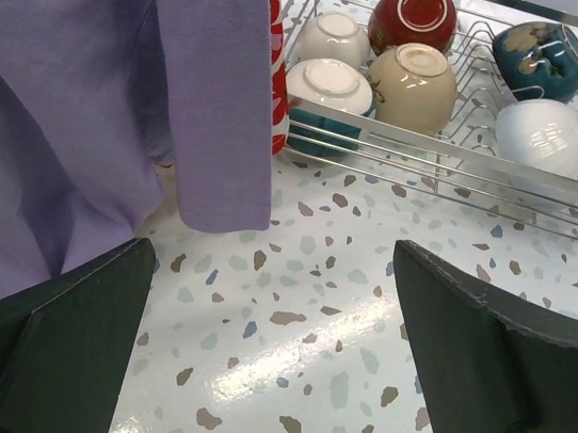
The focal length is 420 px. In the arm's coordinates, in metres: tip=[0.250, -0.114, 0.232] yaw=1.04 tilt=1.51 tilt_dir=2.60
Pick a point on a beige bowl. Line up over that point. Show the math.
Beige bowl: at (411, 78)
Spot straight below the gripper: (248, 387)
Error right in the picture ≈ 0.152 m
Error up in the picture ≈ 0.289 m
Picture right, in the arm's axes = (cos(yaw), sin(yaw)) = (cos(1.04), sin(1.04)) = (0.506, 0.862)
Picture up, in the arm's axes = (-sin(yaw), cos(yaw)) = (-0.862, 0.506)
Move = error right × picture right + error up × picture up = 0.152 × (0.506, 0.862) + 0.289 × (-0.862, 0.506) = (-0.172, 0.277) m
Goal = tip + move = (0.250, -0.114) + (-0.172, 0.277) = (0.078, 0.163) m
Distance to move = √((-0.172)² + 0.277²) = 0.326 m
Lined up to begin with (within 0.02 m)? 0.326 ≥ 0.02, so no
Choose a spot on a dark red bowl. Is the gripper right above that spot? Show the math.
Dark red bowl: at (415, 12)
Spot straight below the gripper: (248, 387)
Error right in the picture ≈ 0.172 m
Error up in the picture ≈ 0.395 m
Picture right, in the arm's axes = (cos(yaw), sin(yaw)) = (cos(1.04), sin(1.04)) = (0.506, 0.862)
Picture up, in the arm's axes = (-sin(yaw), cos(yaw)) = (-0.862, 0.506)
Move = error right × picture right + error up × picture up = 0.172 × (0.506, 0.862) + 0.395 × (-0.862, 0.506) = (-0.253, 0.348) m
Goal = tip + move = (0.250, -0.114) + (-0.253, 0.348) = (-0.003, 0.234) m
Distance to move = √((-0.253)² + 0.348²) = 0.430 m
Lined up (within 0.02 m)? 0.430 ≥ 0.02, so no
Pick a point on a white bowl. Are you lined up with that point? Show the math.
White bowl: at (330, 35)
Spot straight below the gripper: (248, 387)
Error right in the picture ≈ 0.073 m
Error up in the picture ≈ 0.384 m
Picture right, in the arm's axes = (cos(yaw), sin(yaw)) = (cos(1.04), sin(1.04)) = (0.506, 0.862)
Picture up, in the arm's axes = (-sin(yaw), cos(yaw)) = (-0.862, 0.506)
Move = error right × picture right + error up × picture up = 0.073 × (0.506, 0.862) + 0.384 × (-0.862, 0.506) = (-0.294, 0.257) m
Goal = tip + move = (0.250, -0.114) + (-0.294, 0.257) = (-0.044, 0.143) m
Distance to move = √((-0.294)² + 0.257²) = 0.390 m
Lined up (within 0.02 m)? 0.390 ≥ 0.02, so no
